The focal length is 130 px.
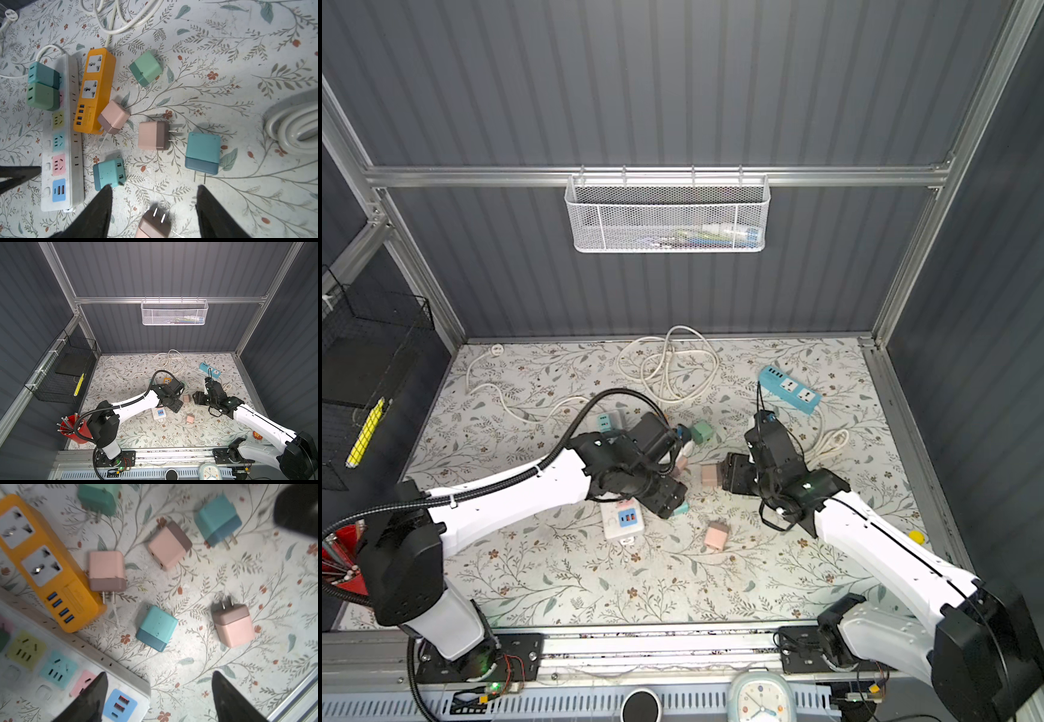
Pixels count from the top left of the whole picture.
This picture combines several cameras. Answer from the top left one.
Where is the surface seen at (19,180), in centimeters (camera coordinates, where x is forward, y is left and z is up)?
(15.8, 16.9, -7.0)

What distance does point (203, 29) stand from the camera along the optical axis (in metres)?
0.231

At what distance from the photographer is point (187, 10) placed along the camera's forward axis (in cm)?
24.7

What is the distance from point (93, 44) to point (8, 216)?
44.3 centimetres

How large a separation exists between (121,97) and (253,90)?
0.220 m

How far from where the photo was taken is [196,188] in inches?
7.71

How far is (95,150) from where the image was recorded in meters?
0.265

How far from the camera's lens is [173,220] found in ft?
0.654

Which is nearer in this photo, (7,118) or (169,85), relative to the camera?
(169,85)

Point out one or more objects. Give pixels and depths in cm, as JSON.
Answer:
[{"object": "green plug", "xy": [43, 96], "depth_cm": 24.8}, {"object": "pink plug", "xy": [154, 224], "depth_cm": 18.4}, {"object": "white power strip", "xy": [61, 131], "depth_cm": 26.2}, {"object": "teal plug", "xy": [43, 75], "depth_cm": 25.8}, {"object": "orange power strip", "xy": [94, 91], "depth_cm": 25.1}]

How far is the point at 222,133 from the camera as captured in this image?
19.6 cm

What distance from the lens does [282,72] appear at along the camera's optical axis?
0.184 meters

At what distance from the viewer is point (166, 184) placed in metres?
0.211

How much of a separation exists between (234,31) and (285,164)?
19.0 cm

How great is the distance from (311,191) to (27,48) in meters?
0.715

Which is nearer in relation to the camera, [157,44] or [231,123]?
[231,123]

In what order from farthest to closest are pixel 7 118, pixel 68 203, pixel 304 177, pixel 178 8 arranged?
pixel 7 118 > pixel 178 8 > pixel 68 203 > pixel 304 177

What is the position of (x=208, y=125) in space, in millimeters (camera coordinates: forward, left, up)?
(204, -73, -9)
